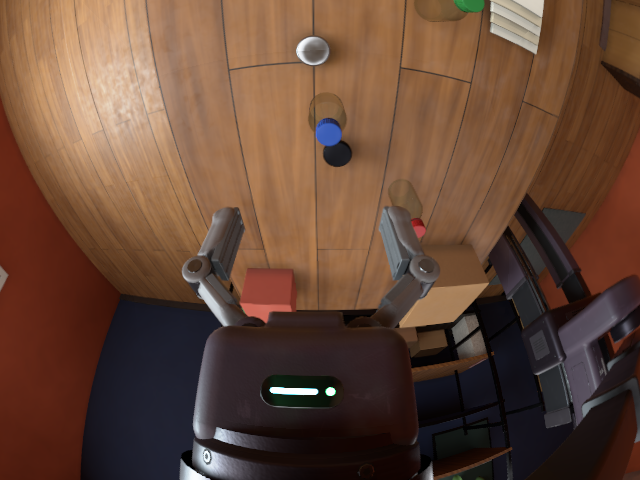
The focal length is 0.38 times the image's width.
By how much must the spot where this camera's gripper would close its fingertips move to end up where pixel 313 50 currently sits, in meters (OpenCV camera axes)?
(-0.005, -0.268, 0.161)

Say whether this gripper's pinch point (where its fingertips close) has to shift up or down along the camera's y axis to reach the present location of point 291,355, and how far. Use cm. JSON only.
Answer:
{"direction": "down", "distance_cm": 4.0}

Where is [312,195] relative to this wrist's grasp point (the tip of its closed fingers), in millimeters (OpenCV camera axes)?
(-11, -82, 386)

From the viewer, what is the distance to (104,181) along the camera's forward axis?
1.290 meters

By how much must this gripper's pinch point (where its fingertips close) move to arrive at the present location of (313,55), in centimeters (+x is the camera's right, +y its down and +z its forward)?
(-0.5, -26.3, 16.7)

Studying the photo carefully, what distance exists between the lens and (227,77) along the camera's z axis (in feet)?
1.040

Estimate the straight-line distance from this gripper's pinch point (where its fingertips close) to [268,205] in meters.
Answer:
0.424

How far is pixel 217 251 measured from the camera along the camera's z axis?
0.094 m

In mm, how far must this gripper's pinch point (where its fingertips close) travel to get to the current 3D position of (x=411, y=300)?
63

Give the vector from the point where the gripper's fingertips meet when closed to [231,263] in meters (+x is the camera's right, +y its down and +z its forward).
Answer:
(-0.035, 0.022, -0.016)

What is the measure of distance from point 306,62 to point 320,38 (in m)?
0.044

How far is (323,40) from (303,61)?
4.5cm

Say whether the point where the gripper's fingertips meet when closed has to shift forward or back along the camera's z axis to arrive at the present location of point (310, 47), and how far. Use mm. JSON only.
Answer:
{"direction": "forward", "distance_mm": 157}

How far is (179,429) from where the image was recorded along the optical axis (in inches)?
62.22

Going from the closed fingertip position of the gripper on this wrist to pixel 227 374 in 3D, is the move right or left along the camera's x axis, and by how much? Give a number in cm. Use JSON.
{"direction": "left", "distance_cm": 1.8}

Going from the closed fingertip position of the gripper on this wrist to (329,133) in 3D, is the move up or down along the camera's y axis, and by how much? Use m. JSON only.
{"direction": "up", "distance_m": 0.118}

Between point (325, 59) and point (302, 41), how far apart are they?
0.148ft

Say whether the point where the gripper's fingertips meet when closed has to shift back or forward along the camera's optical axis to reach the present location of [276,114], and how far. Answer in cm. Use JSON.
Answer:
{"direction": "forward", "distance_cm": 25.5}

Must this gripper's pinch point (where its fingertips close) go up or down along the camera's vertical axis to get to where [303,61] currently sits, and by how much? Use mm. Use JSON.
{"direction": "up", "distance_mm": 256}

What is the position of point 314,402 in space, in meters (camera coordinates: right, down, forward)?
(-0.001, 0.036, 0.045)
